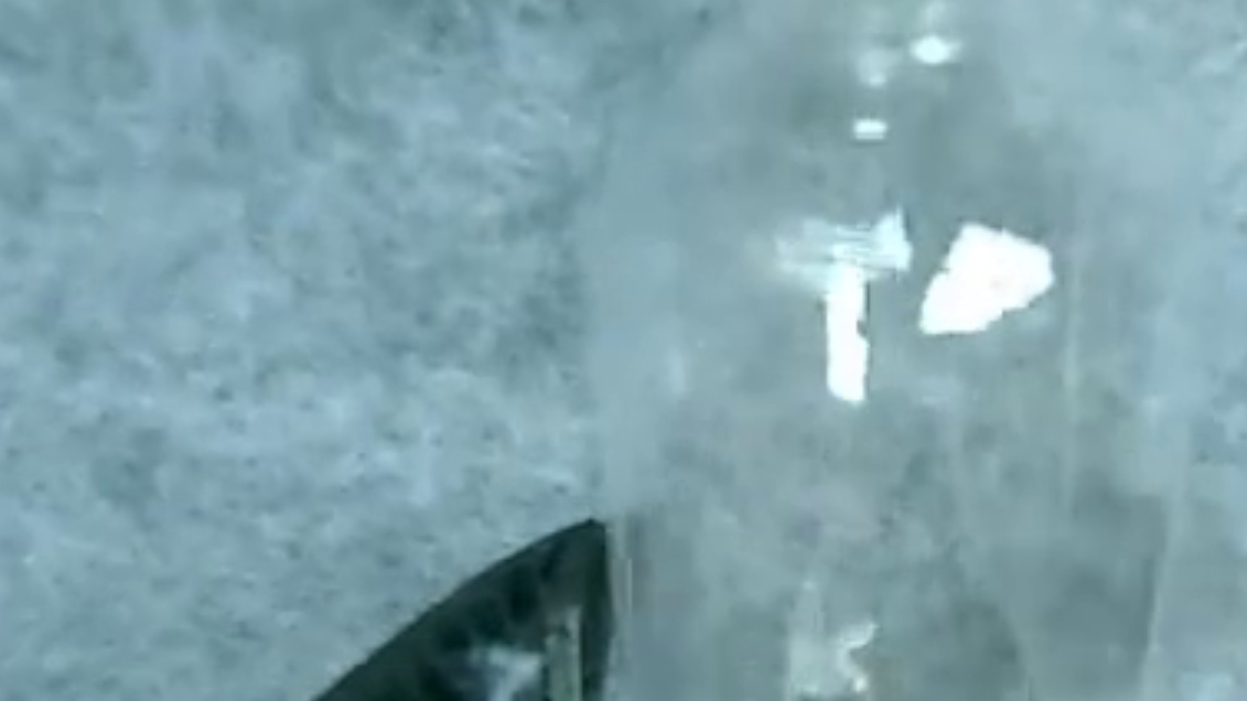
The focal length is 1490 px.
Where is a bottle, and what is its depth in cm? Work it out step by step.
Pixel: (881, 368)
Endpoints: (603, 433), (1178, 424)
Size in pixels = √((1178 − 603)² + (433 − 424)²) = 575 px
True size ≈ 5.1 cm
Depth = focal length × true size ÷ size in pixels = 1490 × 5.1 ÷ 575 = 13.2 cm
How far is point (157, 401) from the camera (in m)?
0.137
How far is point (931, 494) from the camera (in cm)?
13.5
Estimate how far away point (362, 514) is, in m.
0.141
